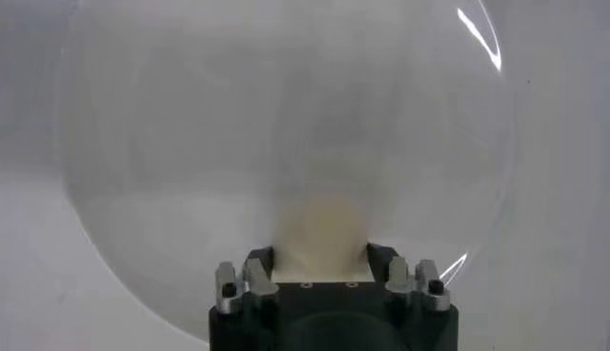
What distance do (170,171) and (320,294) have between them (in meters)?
0.130

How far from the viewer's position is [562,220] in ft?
1.022

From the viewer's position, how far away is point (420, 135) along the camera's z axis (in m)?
0.255

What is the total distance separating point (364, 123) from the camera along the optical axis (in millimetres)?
245

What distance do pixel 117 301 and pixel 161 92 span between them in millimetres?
150

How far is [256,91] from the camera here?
0.734ft

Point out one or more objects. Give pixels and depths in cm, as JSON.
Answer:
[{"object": "white plate", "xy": [192, 144], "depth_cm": 21.6}]

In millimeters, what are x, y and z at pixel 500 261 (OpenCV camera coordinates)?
(183, 79, 299)

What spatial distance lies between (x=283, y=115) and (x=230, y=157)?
0.160ft

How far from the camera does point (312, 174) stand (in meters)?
0.241

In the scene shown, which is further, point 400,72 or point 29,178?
point 400,72

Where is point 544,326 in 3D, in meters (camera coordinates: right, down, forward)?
(0.243, 0.151, 0.322)

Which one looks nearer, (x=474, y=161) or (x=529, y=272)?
(x=474, y=161)

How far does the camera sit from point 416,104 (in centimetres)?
25.2

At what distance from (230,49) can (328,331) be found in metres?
0.185

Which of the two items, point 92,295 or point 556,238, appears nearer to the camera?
point 92,295

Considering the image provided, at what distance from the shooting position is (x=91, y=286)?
0.708 feet

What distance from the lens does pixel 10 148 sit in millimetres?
197
